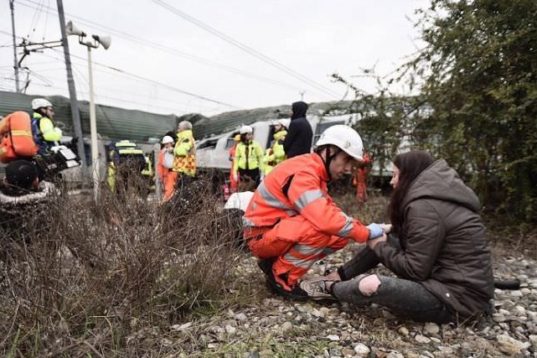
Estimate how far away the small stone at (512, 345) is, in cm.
200.2
